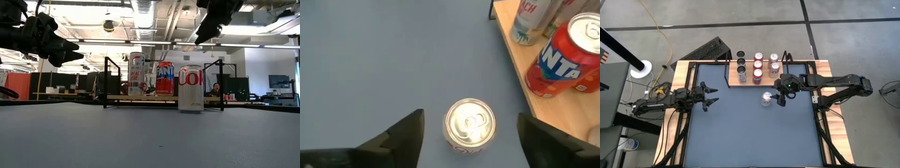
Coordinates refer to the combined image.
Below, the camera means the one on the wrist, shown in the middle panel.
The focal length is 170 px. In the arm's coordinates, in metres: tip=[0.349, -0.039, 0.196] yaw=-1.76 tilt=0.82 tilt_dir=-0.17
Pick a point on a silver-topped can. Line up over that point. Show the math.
Silver-topped can: pixel (470, 126)
Spot straight below the gripper: (468, 142)
Gap right in the picture ≈ 0.003 m
Gap up in the picture ≈ 0.018 m
Picture right, in the arm's axes = (cos(yaw), sin(yaw)) = (cos(-1.76), sin(-1.76)) = (-0.188, -0.982)
Picture up, in the arm's axes = (-sin(yaw), cos(yaw)) = (0.982, -0.188)
Move = gap right · picture right + gap up · picture up = 0.003 · (-0.188, -0.982) + 0.018 · (0.982, -0.188) = (0.017, -0.006) m
Goal = tip + move = (0.349, -0.039) + (0.017, -0.006) = (0.366, -0.045) m
Length of the move = √(0.017² + (-0.006)²) = 0.018 m
Lined up before moving (within 0.02 m)? 0.018 < 0.02, so yes
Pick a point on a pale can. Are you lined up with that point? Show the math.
Pale can: pixel (534, 17)
Spot straight below the gripper: (468, 142)
Gap right in the picture ≈ 0.110 m
Gap up in the picture ≈ 0.197 m
Picture right, in the arm's axes = (cos(yaw), sin(yaw)) = (cos(-1.76), sin(-1.76)) = (-0.188, -0.982)
Picture up, in the arm's axes = (-sin(yaw), cos(yaw)) = (0.982, -0.188)
Move = gap right · picture right + gap up · picture up = 0.110 · (-0.188, -0.982) + 0.197 · (0.982, -0.188) = (0.173, -0.145) m
Goal = tip + move = (0.349, -0.039) + (0.173, -0.145) = (0.522, -0.184) m
Length of the move = √(0.173² + (-0.145)²) = 0.226 m
Lined up (within 0.02 m)? 0.226 ≥ 0.02, so no
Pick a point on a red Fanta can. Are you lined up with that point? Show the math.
Red Fanta can: pixel (571, 54)
Spot straight below the gripper: (468, 142)
Gap right in the picture ≈ 0.113 m
Gap up in the picture ≈ 0.088 m
Picture right, in the arm's axes = (cos(yaw), sin(yaw)) = (cos(-1.76), sin(-1.76)) = (-0.188, -0.982)
Picture up, in the arm's axes = (-sin(yaw), cos(yaw)) = (0.982, -0.188)
Move = gap right · picture right + gap up · picture up = 0.113 · (-0.188, -0.982) + 0.088 · (0.982, -0.188) = (0.065, -0.128) m
Goal = tip + move = (0.349, -0.039) + (0.065, -0.128) = (0.414, -0.167) m
Length of the move = √(0.065² + (-0.128)²) = 0.144 m
Lined up (within 0.02 m)? 0.144 ≥ 0.02, so no
